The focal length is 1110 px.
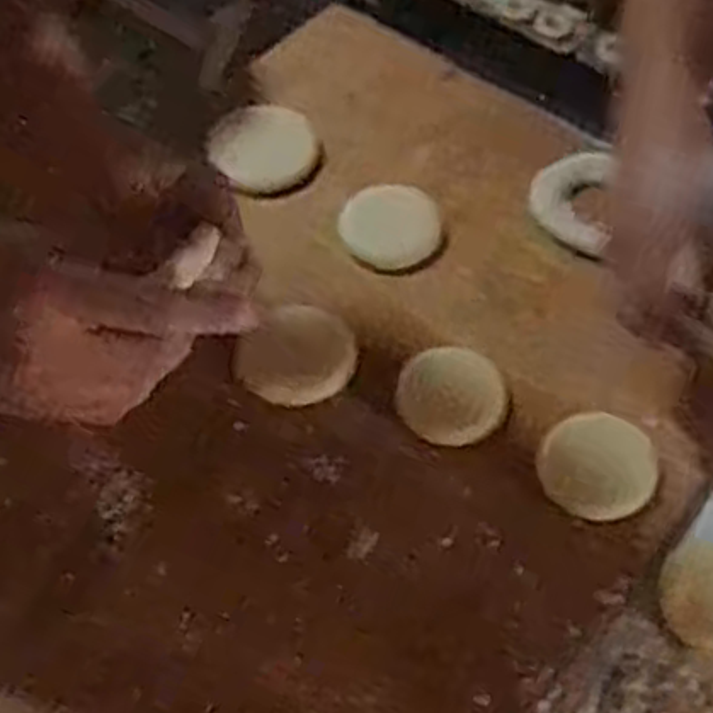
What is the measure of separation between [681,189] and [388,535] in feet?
0.802

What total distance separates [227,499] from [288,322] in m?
0.116

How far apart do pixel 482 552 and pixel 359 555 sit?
6.7 centimetres

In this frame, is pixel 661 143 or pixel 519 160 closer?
pixel 661 143

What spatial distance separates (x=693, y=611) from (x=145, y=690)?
0.938 ft

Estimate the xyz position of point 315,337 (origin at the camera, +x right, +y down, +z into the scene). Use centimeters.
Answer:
(-2.3, -1.1, 66.9)

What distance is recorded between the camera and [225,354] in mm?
654

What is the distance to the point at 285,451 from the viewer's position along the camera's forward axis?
2.086ft

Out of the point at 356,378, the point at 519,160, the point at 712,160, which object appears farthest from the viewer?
the point at 519,160

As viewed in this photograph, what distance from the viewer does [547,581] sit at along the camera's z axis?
59.1cm

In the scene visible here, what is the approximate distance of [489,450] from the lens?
63.8 cm

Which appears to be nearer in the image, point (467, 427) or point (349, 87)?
point (467, 427)

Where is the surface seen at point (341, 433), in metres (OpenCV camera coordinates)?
(-0.008, 0.044, 0.644)

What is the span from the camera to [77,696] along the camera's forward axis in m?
0.560

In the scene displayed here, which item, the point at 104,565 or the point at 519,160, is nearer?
the point at 104,565

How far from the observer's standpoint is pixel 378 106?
2.685ft

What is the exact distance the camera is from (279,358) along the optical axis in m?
0.658

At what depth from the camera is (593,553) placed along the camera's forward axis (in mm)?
599

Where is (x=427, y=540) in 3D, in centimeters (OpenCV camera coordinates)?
(4.0, 10.1, 60.8)

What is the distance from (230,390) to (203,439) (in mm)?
33

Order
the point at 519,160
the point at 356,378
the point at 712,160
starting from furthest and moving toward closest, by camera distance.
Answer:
the point at 519,160, the point at 356,378, the point at 712,160

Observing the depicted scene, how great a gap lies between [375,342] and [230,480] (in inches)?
4.77

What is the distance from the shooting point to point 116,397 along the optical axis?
0.495 m
